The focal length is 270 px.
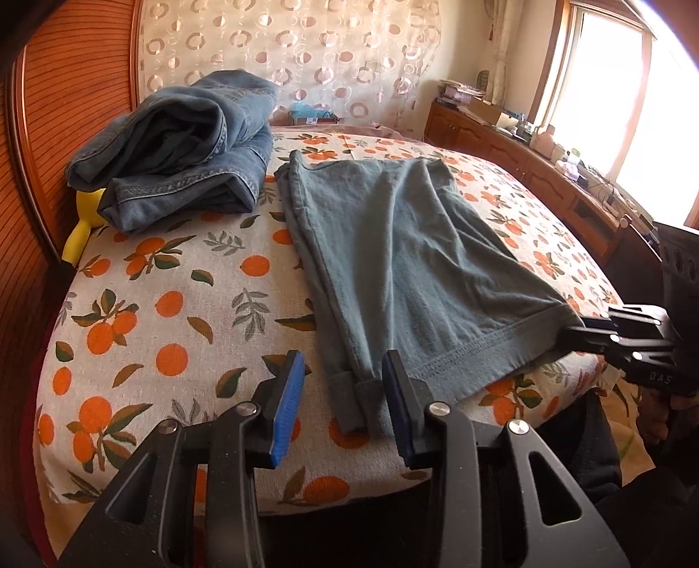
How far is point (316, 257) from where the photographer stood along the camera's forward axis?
0.175m

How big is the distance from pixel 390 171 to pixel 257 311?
0.681ft

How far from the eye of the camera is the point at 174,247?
0.176 metres

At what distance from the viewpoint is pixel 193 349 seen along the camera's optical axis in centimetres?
13.0

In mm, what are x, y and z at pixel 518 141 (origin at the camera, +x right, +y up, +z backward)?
(1154, 996, -1299)

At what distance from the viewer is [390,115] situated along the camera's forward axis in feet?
5.946

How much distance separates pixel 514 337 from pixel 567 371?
7.4cm

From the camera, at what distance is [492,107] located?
1.329 meters

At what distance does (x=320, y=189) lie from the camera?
0.234 metres

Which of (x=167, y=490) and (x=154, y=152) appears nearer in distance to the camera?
(x=167, y=490)

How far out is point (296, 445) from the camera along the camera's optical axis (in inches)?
4.24

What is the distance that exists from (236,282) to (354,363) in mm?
92

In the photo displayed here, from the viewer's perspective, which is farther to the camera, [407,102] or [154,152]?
[407,102]

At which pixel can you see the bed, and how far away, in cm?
[153, 306], 14.1 cm

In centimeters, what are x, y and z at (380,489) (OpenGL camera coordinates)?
(1.7, -9.3, -10.2)

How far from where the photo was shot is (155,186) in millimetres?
153

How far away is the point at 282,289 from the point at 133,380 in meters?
0.109

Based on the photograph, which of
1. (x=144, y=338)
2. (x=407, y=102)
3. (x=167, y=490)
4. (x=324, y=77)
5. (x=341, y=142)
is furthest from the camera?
(x=407, y=102)
